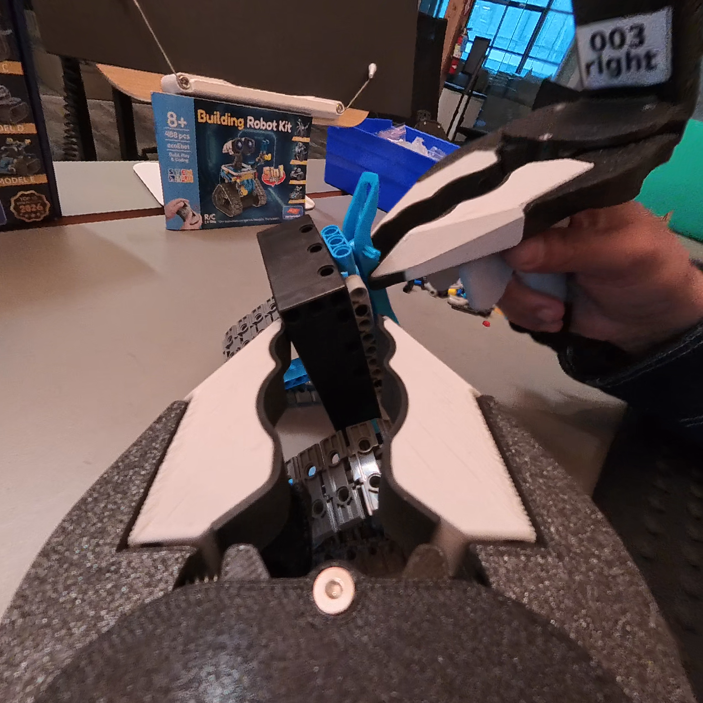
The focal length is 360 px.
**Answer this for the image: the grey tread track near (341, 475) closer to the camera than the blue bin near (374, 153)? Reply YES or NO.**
YES

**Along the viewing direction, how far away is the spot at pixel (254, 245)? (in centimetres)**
roughly 42.2 cm

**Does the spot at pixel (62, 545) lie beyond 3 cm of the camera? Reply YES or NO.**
YES

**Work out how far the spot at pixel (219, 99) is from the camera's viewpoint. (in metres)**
roughly 0.372 m

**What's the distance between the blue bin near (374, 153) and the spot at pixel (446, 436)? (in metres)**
roughly 0.605 m

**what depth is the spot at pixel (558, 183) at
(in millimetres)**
roughly 148 mm

